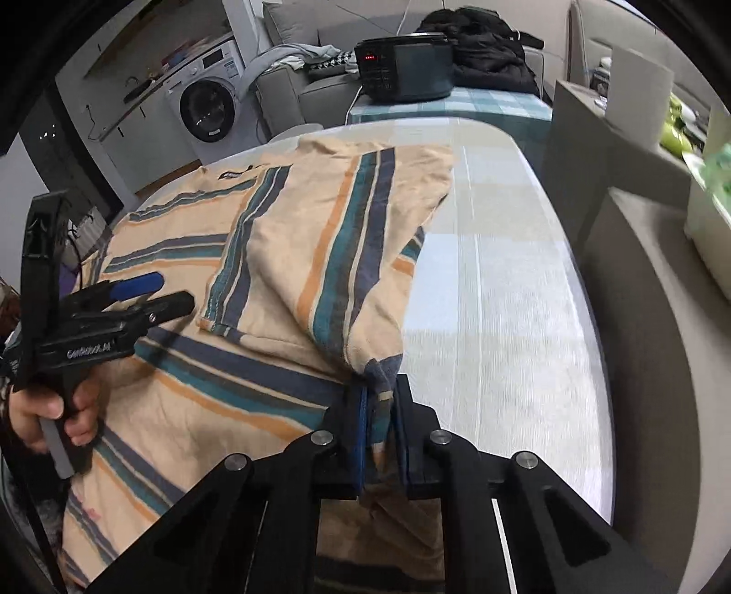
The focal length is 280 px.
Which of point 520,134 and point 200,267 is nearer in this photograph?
point 200,267

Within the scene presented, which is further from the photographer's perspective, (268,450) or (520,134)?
(520,134)

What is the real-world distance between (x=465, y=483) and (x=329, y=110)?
62.93 inches

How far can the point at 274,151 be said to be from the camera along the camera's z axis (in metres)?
0.345

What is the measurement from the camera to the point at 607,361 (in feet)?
0.445

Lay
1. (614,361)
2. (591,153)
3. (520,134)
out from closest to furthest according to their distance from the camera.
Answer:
(614,361) → (591,153) → (520,134)

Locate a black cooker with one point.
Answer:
(406, 68)

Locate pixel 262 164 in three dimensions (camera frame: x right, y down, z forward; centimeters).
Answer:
(-15.1, -19.8, 31.0)

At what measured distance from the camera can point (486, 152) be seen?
253 mm

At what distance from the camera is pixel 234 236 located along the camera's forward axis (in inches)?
8.80

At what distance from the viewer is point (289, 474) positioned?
6.3cm

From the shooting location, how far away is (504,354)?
14.4cm

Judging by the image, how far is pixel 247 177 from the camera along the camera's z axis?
0.297 m

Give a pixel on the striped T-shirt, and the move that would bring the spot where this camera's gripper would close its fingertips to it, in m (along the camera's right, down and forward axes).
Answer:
(292, 255), offset (-0.057, -0.075, 0.048)

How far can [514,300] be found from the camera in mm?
160

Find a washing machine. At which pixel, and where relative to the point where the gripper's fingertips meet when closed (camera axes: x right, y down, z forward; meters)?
[205,105], offset (-1.183, -1.480, 1.124)

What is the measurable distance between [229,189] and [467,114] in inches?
25.10

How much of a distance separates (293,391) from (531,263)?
0.575 ft

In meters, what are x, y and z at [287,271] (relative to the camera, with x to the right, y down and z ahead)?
(-0.056, -0.027, 0.168)

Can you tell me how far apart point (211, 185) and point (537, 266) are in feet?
1.327
